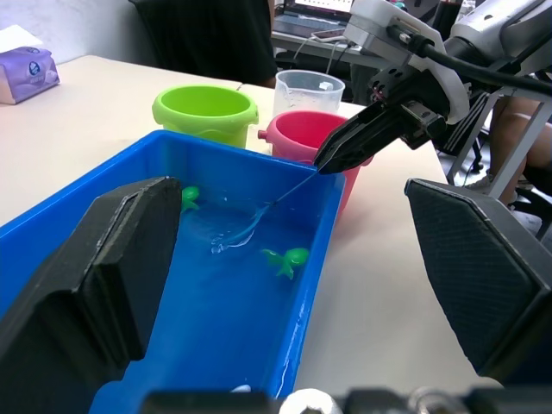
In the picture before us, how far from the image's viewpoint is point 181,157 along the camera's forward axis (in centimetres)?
32.8

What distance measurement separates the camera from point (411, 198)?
3.80 inches

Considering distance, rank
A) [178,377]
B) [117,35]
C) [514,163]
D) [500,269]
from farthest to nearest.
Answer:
[514,163] → [117,35] → [178,377] → [500,269]

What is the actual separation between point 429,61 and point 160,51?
0.834 metres

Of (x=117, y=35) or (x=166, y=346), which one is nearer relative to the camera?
(x=166, y=346)

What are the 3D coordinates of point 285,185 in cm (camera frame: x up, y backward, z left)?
(2.0, -29.9, -1.0)

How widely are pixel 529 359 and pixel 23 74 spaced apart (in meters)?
0.688

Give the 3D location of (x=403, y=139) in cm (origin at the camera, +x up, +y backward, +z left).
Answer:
(5.1, -25.4, -9.7)

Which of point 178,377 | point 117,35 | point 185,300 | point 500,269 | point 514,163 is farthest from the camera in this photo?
point 514,163

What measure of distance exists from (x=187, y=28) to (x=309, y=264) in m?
0.908

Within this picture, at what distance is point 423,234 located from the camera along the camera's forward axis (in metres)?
0.091

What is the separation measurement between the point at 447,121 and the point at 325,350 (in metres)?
0.185

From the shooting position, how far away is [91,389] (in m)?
0.064

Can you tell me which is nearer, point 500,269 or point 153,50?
point 500,269

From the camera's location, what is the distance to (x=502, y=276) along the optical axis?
62 mm

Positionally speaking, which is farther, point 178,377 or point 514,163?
point 514,163

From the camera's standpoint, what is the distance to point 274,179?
0.988 feet

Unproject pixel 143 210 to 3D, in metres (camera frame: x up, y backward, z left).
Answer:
(-0.001, -0.068, 0.026)

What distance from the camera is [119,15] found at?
2.757 feet

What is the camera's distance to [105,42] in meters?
0.819

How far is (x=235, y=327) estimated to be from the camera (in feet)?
0.752

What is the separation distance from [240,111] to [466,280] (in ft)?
1.202

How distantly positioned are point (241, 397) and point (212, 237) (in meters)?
0.259
